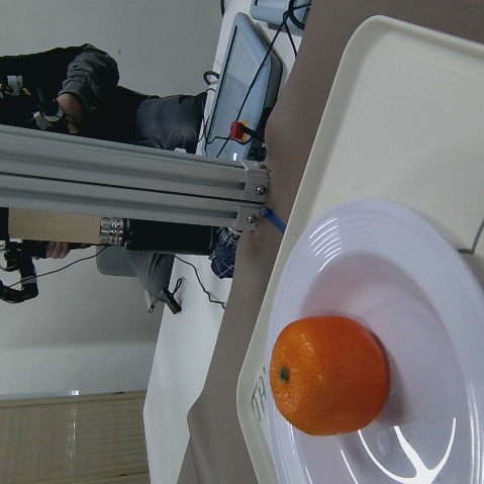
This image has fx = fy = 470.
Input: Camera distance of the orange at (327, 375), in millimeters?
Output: 254mm.
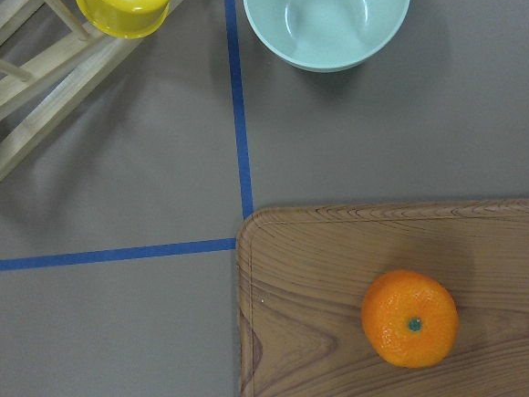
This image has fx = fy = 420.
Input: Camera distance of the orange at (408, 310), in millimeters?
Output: 303mm.
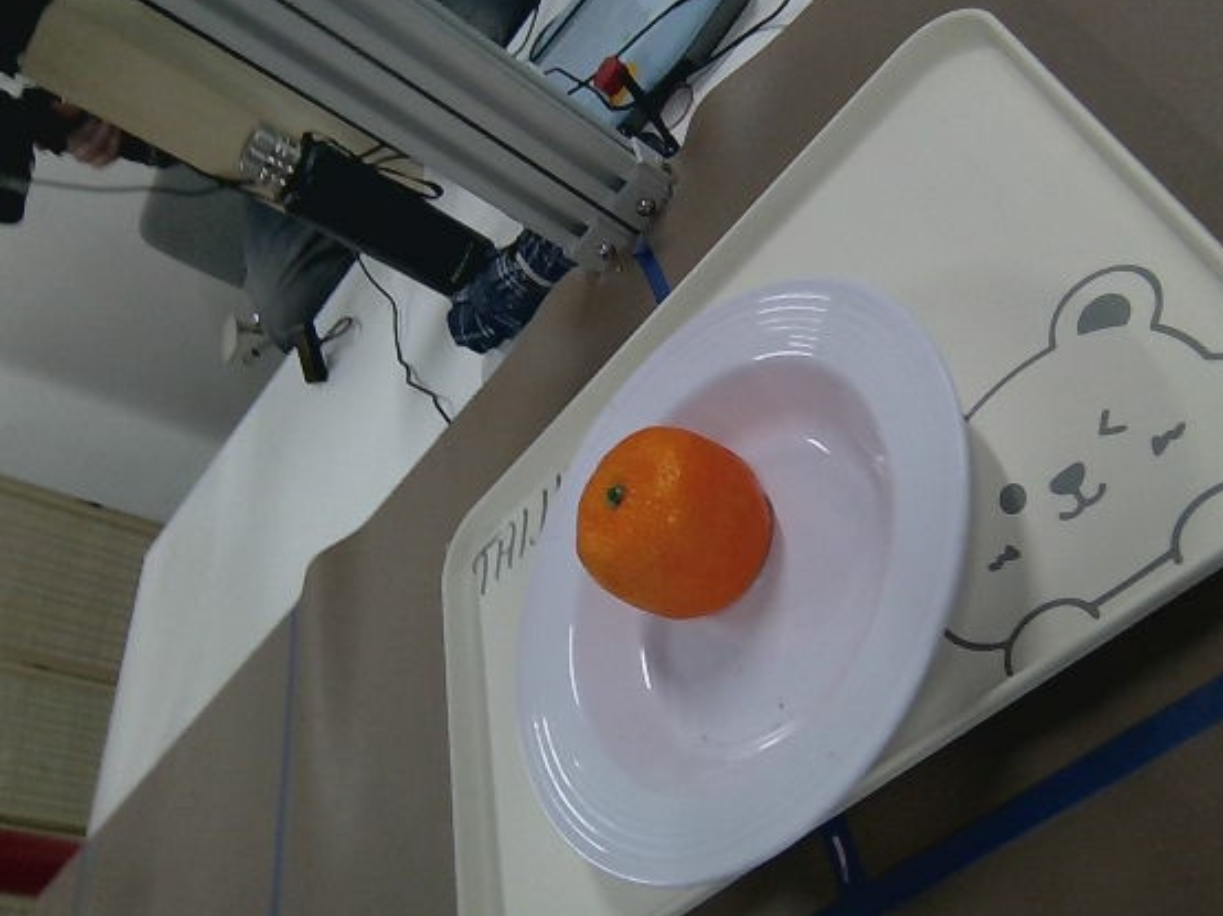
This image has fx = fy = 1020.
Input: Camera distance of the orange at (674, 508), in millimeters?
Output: 360mm.
